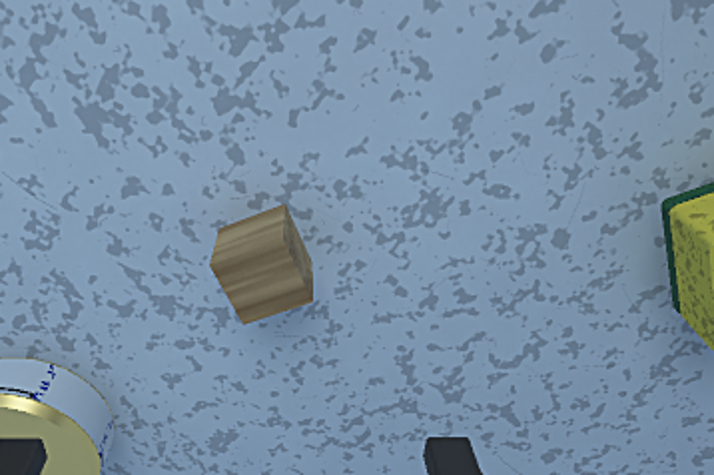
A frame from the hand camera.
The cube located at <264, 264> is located 10 centimeters from the end effector's fingertips.
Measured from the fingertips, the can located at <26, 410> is 17 centimeters away.
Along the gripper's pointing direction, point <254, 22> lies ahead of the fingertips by 13 centimeters.
